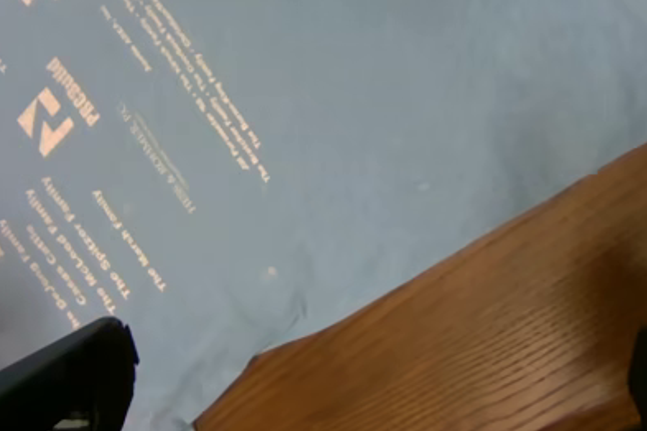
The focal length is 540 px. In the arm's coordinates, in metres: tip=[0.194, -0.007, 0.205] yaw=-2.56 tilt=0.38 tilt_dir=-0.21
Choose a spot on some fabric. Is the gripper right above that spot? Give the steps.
Fabric: pixel (242, 71)
Going straight down, the gripper lands at: (488, 155)
Gap right in the picture ≈ -0.153 m
Gap up in the picture ≈ 0.046 m
Picture right, in the arm's axes = (cos(yaw), sin(yaw)) = (cos(-2.56), sin(-2.56)) = (-0.836, -0.549)
Picture up, in the arm's axes = (-sin(yaw), cos(yaw)) = (0.549, -0.836)
Move = gap right × picture right + gap up × picture up = -0.153 × (-0.836, -0.549) + 0.046 × (0.549, -0.836) = (0.153, 0.046) m
New position = tip + move = (0.194, -0.007) + (0.153, 0.046) = (0.347, 0.039) m
Length of the move = √(0.153² + 0.046²) = 0.160 m
Lined up (within 0.02 m)? 0.160 ≥ 0.02, so no
